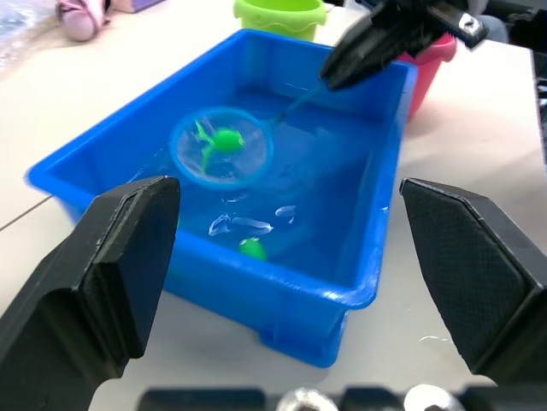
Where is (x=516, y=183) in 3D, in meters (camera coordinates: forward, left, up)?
(0.330, -0.244, 0.023)

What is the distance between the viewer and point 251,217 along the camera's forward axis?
245mm

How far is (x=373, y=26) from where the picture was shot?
224 mm

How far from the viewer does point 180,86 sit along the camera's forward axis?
0.892ft

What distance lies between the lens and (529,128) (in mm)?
403

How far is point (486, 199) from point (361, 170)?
0.237 meters

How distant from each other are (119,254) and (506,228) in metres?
0.073

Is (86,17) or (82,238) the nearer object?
(82,238)

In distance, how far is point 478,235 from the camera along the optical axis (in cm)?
6.6

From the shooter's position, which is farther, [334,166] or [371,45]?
[334,166]

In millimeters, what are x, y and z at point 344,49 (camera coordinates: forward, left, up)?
(234, -51, 111)

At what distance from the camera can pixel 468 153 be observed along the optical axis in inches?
14.17

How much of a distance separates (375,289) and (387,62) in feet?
0.538

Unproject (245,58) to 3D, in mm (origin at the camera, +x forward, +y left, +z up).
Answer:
(368, 30, 163)

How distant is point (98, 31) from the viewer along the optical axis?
1.606 feet

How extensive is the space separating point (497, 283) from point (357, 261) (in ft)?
0.359

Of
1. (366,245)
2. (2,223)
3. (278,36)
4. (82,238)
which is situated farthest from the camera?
(278,36)

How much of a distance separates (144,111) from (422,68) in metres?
0.287

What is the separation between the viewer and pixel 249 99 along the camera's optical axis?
1.269ft

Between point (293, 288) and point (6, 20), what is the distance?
1.905 ft

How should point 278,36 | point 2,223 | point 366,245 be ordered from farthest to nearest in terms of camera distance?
point 278,36, point 2,223, point 366,245

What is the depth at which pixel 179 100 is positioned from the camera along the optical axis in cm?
27.4

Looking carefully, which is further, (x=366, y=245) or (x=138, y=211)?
(x=366, y=245)
